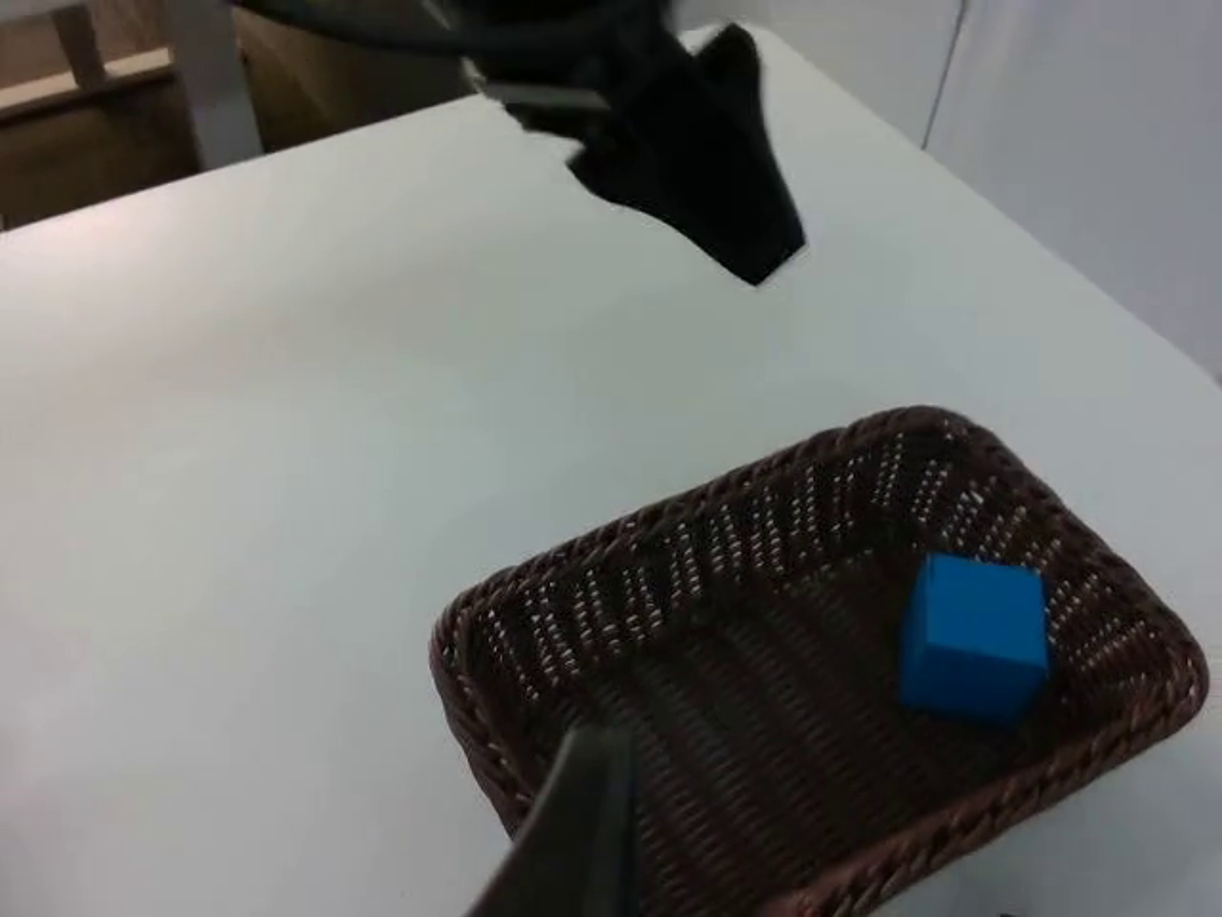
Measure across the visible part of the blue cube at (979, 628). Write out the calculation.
True size ≈ 7.0 cm
Opposite edges: (964, 717), (990, 564)
Size in the image = √((990 − 964)² + (717 − 564)²) = 155 px
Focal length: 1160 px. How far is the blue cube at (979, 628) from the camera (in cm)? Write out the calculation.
Depth = focal length × true size / size in the image = 1160 × 7.0 / 155 = 52.4 cm
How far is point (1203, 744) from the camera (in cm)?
54.4
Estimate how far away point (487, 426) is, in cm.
64.8
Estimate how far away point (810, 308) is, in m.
0.72
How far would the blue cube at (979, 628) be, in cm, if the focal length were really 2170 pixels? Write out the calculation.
Depth = focal length × true size / size in the image = 2170 × 7.0 / 155 = 98.0 cm
